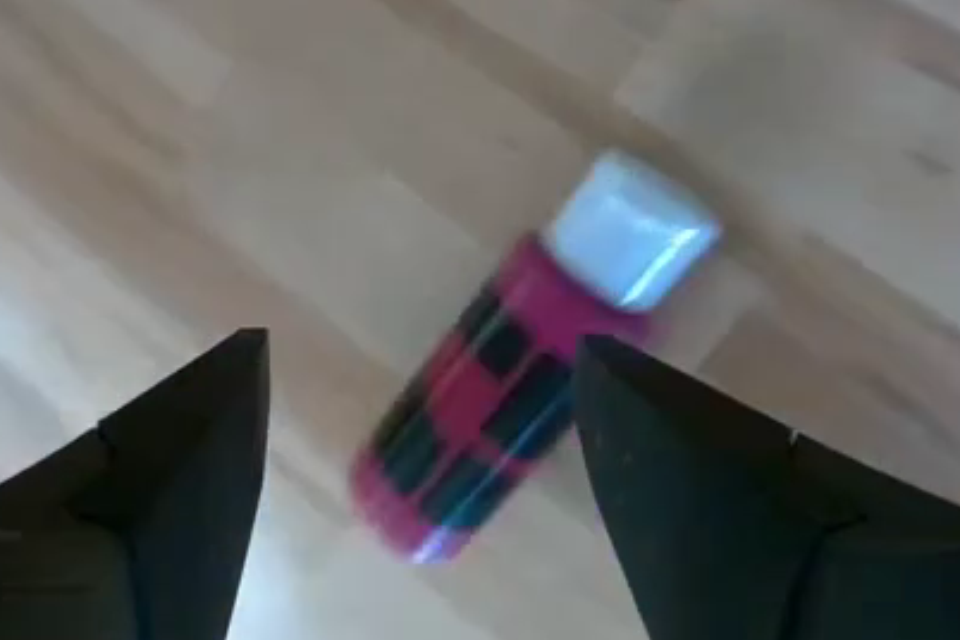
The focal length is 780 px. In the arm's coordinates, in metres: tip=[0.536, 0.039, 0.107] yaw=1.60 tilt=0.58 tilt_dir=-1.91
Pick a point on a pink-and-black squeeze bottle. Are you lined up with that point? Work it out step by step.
Pink-and-black squeeze bottle: at (478, 416)
Going straight down, the gripper lands at: (560, 296)
Gap right in the picture ~ -0.017 m
Gap up in the picture ~ -0.029 m
Picture right, in the arm's axes = (cos(yaw), sin(yaw)) = (cos(1.60), sin(1.60)) = (-0.029, 1.000)
Picture up, in the arm's axes = (-sin(yaw), cos(yaw)) = (-1.000, -0.029)
Move = gap right * picture right + gap up * picture up = -0.017 * (-0.029, 1.000) + (-0.029) * (-1.000, -0.029) = (0.029, -0.016) m
Goal = tip + move = (0.536, 0.039) + (0.029, -0.016) = (0.565, 0.023) m
Length of the move = sqrt(0.029**2 + (-0.016)**2) = 0.033 m
Lined up (within 0.02 m)? 0.033 >= 0.02, so no
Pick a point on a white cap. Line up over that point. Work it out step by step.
White cap: at (634, 230)
Going straight down, the gripper lands at: (560, 296)
Gap right in the picture ~ 0.013 m
Gap up in the picture ~ 0.014 m
Picture right, in the arm's axes = (cos(yaw), sin(yaw)) = (cos(1.60), sin(1.60)) = (-0.029, 1.000)
Picture up, in the arm's axes = (-sin(yaw), cos(yaw)) = (-1.000, -0.029)
Move = gap right * picture right + gap up * picture up = 0.013 * (-0.029, 1.000) + 0.014 * (-1.000, -0.029) = (-0.014, 0.013) m
Goal = tip + move = (0.536, 0.039) + (-0.014, 0.013) = (0.522, 0.052) m
Length of the move = sqrt((-0.014)**2 + 0.013**2) = 0.019 m
Already lined up (within 0.02 m)? 0.019 < 0.02, so yes
